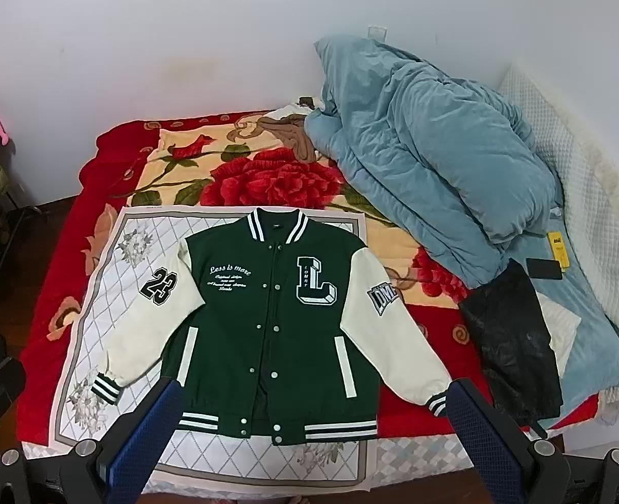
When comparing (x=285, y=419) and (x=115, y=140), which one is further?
(x=115, y=140)

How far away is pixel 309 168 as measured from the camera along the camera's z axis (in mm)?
1137

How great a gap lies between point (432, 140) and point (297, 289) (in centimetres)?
57.3

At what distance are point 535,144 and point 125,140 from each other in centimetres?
174.8

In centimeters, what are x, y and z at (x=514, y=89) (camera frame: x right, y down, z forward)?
(96.2, -81.8, 111.7)

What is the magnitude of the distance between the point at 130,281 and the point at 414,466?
919 mm

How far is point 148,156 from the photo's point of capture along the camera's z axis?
1.160m

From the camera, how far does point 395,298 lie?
0.823 meters

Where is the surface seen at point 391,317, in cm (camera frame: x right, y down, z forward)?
(21.5, 16.8, 78.7)

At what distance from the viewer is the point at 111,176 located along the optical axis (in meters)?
1.079

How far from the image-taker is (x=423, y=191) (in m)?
0.881

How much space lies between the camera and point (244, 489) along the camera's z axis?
1.774 ft

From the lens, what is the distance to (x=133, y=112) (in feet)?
4.121

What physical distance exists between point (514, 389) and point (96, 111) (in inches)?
79.11

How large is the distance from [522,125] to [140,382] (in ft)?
4.893

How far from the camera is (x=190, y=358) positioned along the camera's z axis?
2.258 ft

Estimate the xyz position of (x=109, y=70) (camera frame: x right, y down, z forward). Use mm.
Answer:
(-912, -869, 1044)

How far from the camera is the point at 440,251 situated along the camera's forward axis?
0.899 m

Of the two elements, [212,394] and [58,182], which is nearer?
[212,394]

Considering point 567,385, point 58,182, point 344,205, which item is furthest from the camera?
point 58,182

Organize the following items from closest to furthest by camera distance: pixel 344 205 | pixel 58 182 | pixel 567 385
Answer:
1. pixel 567 385
2. pixel 344 205
3. pixel 58 182

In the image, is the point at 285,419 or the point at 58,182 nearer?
the point at 285,419

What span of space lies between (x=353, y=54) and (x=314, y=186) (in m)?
0.541
